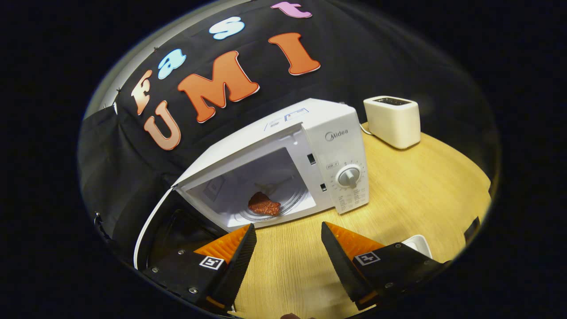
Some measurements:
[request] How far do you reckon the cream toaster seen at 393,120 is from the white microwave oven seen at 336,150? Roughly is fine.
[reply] Just about 298mm.
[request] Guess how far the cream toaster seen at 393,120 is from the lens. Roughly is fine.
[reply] 311mm.
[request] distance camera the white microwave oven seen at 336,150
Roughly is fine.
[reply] Depth: 201mm.
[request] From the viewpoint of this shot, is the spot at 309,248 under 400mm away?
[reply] Yes
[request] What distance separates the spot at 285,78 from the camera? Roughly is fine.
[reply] I'd say 510mm.
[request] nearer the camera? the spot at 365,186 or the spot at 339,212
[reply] That would be the spot at 365,186.
